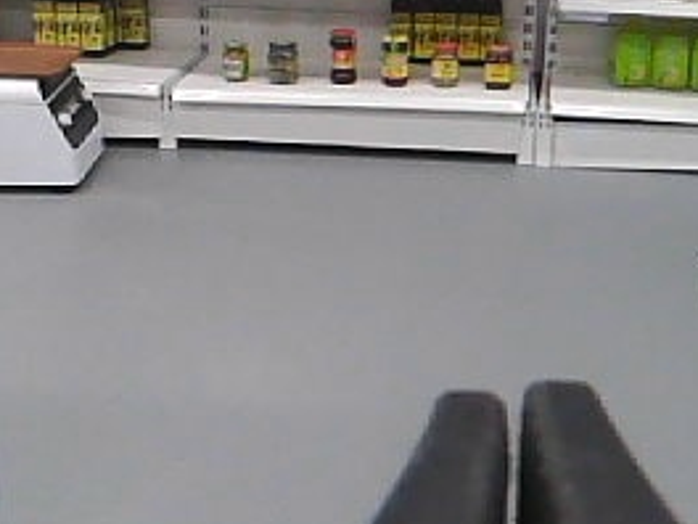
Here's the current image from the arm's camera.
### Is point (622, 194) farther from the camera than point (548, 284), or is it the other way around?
point (622, 194)

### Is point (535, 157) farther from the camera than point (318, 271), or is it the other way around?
point (535, 157)

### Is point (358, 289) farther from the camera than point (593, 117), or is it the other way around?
point (593, 117)

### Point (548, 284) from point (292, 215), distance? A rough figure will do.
0.6 meters

